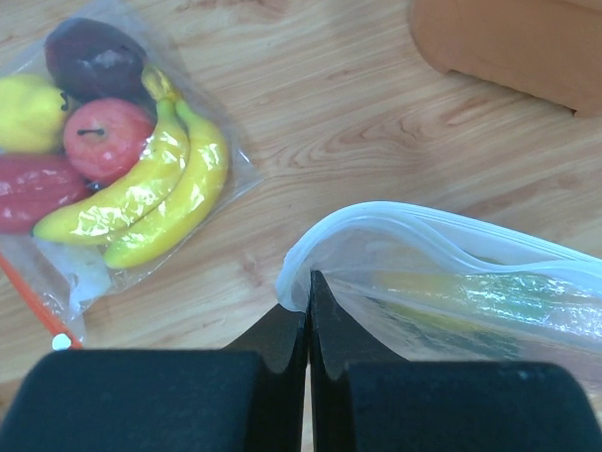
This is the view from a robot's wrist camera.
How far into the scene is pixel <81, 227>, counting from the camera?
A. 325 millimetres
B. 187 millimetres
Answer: A
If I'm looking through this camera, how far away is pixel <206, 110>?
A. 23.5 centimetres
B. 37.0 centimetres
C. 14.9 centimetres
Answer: B
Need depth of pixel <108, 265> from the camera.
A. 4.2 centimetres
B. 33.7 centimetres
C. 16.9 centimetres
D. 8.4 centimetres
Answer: B
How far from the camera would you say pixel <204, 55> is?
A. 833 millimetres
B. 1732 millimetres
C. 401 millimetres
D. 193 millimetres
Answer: C
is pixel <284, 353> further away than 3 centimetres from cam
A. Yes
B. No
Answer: A
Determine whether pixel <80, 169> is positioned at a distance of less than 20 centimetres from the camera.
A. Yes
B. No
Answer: B
